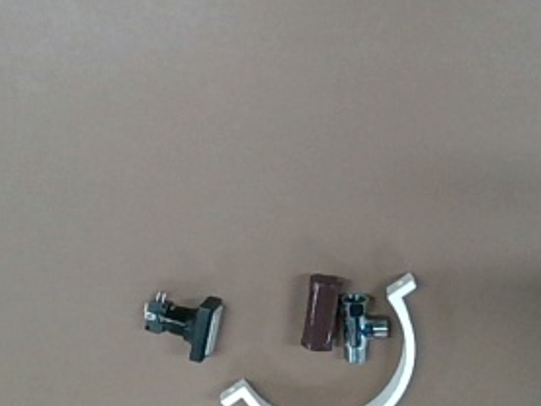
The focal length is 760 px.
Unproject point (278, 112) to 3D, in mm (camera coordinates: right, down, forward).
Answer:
(6, -77, 644)

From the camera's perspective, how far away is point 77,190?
26.07 inches

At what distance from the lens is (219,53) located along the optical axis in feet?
2.087

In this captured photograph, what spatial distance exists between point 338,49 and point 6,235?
1.096 feet

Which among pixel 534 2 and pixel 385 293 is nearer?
pixel 534 2

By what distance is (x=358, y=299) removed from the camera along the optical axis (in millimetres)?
656

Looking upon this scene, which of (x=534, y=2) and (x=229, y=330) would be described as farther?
(x=229, y=330)

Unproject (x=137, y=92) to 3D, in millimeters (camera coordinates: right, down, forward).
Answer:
(-114, -94, 645)

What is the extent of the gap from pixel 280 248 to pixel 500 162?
203mm

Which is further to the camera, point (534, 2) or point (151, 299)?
point (151, 299)

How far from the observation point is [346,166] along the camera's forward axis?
65.0 centimetres

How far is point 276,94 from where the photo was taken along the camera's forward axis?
641mm

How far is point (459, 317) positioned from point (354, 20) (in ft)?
0.899

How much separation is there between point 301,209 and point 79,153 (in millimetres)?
200

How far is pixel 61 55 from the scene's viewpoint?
2.102 feet

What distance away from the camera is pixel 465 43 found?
628 millimetres

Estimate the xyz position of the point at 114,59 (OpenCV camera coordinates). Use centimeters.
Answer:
(-13.3, -12.2, 64.0)

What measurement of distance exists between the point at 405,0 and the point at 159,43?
0.684 ft

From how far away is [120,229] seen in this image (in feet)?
2.191

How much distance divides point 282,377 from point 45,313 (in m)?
0.221

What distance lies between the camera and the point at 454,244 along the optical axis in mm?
660
